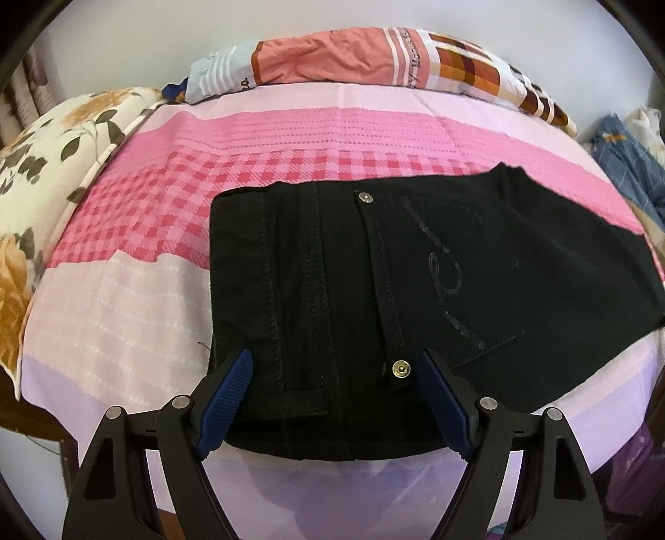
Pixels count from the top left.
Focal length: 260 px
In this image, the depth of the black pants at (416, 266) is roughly 0.143 metres.
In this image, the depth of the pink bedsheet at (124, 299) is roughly 0.151 metres.
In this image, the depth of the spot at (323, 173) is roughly 0.223 metres.
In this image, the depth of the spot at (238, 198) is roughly 0.142 metres.
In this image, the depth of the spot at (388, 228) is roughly 0.150 metres.
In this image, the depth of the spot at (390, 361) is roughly 0.115 metres.
